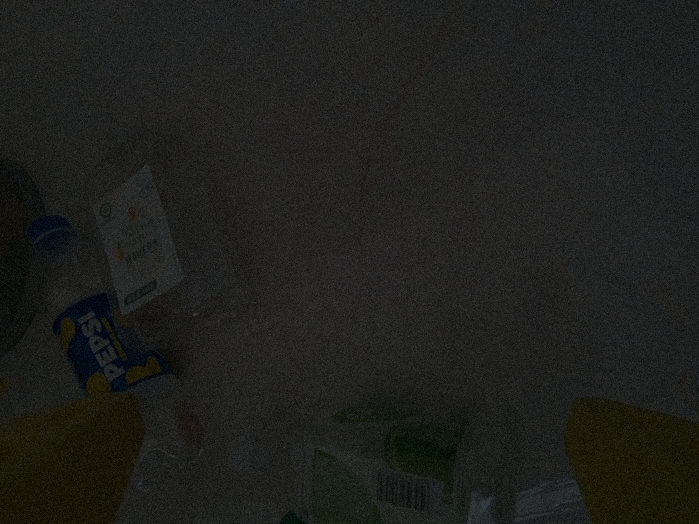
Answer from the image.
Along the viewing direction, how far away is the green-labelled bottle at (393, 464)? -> 20.5 cm
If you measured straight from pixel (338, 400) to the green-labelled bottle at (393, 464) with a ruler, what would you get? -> 7.9 cm
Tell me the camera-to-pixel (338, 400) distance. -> 27.8 cm
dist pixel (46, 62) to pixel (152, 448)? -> 39.1 cm
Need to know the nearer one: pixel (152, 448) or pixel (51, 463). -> pixel (51, 463)
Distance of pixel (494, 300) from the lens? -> 24.4 cm
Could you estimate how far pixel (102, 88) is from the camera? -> 38.8 cm
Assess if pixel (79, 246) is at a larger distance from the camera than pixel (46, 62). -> no
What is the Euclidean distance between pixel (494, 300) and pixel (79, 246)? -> 32.2 cm
